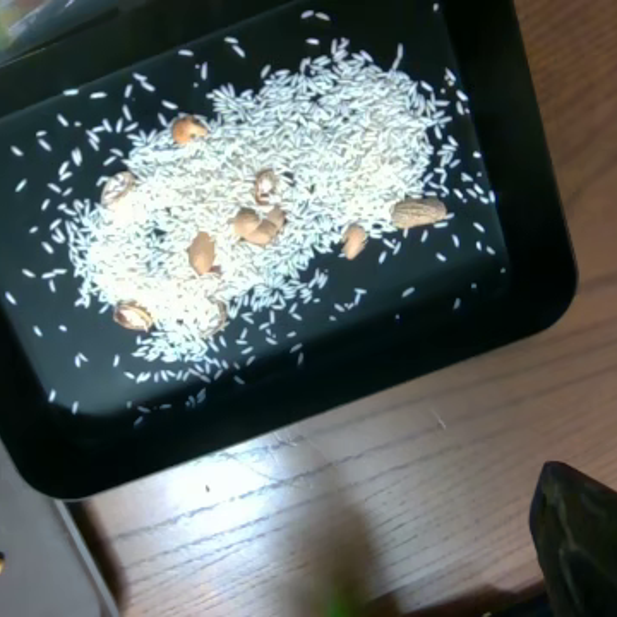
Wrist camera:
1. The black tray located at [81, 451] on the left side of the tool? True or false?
True.
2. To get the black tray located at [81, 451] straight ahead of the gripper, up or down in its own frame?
Down.
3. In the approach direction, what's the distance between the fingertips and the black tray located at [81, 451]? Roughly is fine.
About 16 cm.
